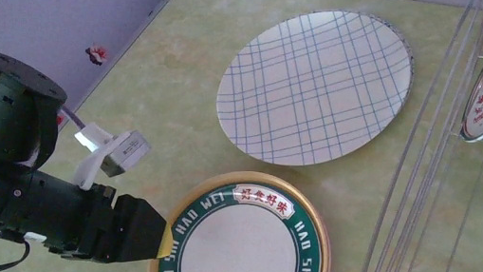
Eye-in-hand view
> Relative to the dish rack at (x=381, y=241), tell me if the green-ringed plate at (x=239, y=265) is right or left in the image.
left
> In terms of width, is the pale grid-patterned plate at (x=315, y=87) smaller than 20 cm? True or false?
false
> Assuming the pale grid-patterned plate at (x=315, y=87) stays put, should the green-ringed plate at (x=239, y=265) be carried down or up in the picture to reach it?
up
